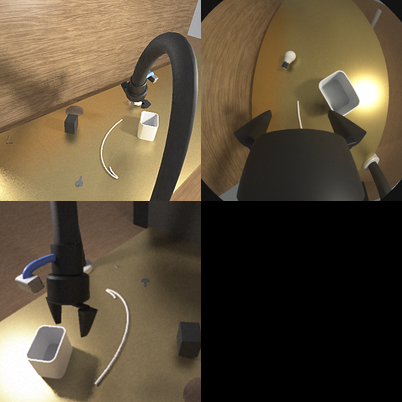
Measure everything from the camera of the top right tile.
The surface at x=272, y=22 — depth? 330 millimeters
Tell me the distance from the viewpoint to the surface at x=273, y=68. 317 millimeters
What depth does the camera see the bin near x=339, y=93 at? 244 millimeters
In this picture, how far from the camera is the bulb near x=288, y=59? 258 millimeters
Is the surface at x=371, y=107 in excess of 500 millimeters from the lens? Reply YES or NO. NO
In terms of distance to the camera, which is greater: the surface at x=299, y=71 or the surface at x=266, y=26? The surface at x=266, y=26
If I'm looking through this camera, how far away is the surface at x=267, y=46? 330 millimeters
